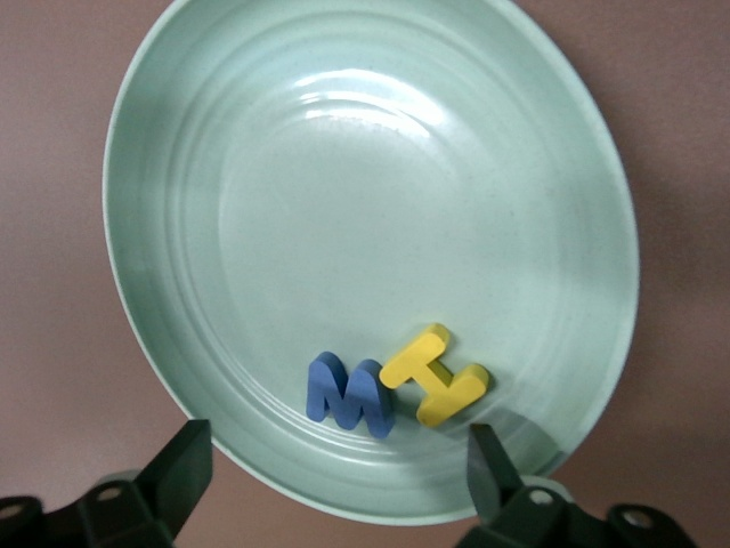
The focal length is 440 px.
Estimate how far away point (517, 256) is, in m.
0.142
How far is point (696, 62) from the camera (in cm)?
11.5
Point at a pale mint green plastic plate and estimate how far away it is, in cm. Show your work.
Location: (338, 176)
Endpoints: (113, 262), (637, 262)
Apparent size = 637 - 113 = 524 px
Physical size ≈ 18.6 cm
Distance = focal length × physical size / apparent size = 440 × 18.6 / 524 = 15.6 cm
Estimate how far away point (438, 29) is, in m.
0.122
